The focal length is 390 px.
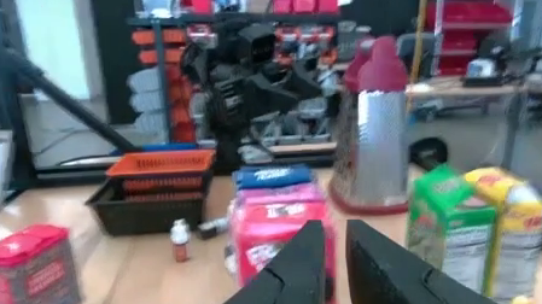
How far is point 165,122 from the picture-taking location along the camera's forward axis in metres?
2.94

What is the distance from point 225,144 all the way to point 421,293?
0.69m

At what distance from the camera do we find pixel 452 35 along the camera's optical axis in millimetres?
4894

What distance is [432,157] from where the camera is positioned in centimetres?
79.0

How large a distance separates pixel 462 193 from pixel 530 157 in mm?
3859

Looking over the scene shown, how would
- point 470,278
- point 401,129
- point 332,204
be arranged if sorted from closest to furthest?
1. point 470,278
2. point 401,129
3. point 332,204

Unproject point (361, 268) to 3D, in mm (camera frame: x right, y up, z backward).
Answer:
(20, -26, -84)

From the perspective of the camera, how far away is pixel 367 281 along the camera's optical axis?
8.0 centimetres

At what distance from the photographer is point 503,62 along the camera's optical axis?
288.0cm

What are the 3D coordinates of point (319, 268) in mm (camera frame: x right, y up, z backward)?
(9, -22, -73)

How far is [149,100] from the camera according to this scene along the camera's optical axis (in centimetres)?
296.5

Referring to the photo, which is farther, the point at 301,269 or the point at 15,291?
the point at 15,291

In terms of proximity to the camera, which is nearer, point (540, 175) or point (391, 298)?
point (391, 298)

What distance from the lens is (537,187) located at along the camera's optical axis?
9.201 feet

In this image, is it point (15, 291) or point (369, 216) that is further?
point (369, 216)

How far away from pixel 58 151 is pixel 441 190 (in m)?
4.22

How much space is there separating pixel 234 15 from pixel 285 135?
1909mm

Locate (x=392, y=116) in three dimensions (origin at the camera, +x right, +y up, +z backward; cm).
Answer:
(17.0, 4.9, -53.5)

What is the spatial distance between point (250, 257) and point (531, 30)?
5744 millimetres

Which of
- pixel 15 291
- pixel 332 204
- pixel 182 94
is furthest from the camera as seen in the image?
pixel 182 94

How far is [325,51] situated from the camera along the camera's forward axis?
2373mm

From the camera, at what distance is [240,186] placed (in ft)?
1.17

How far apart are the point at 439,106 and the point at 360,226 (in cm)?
497.7
